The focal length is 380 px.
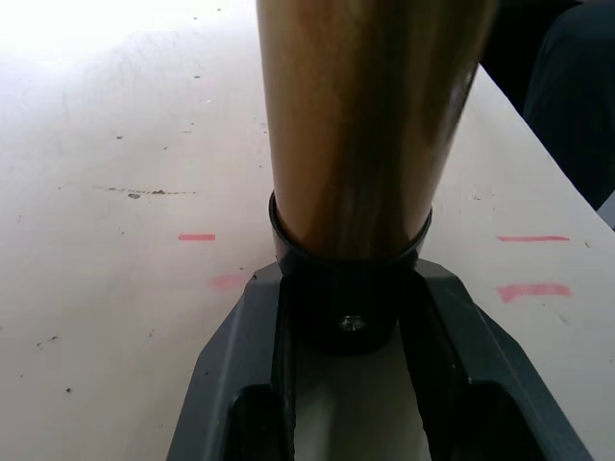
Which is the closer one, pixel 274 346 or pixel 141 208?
pixel 274 346

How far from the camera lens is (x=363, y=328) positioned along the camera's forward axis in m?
0.079

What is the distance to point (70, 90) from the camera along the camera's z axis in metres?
0.185

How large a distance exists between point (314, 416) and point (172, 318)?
0.044m

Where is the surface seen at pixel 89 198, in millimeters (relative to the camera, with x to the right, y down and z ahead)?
(-77, -11, 132)

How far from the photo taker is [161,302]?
0.335 feet

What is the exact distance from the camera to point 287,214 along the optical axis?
66 mm

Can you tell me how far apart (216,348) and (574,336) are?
0.091 meters

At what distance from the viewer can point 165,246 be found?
0.116 meters

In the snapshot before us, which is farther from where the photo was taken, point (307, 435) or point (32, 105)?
point (32, 105)

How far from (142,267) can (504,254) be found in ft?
0.361

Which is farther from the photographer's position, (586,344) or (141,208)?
(141,208)

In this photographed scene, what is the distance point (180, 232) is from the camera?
12.0 cm

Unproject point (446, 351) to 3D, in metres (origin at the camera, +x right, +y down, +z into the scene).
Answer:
(0.023, 0.020, 0.062)

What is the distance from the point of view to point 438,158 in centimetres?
5.8

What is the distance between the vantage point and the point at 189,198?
0.431 ft

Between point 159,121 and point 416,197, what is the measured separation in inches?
5.57

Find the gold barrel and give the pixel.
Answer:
[365,115]
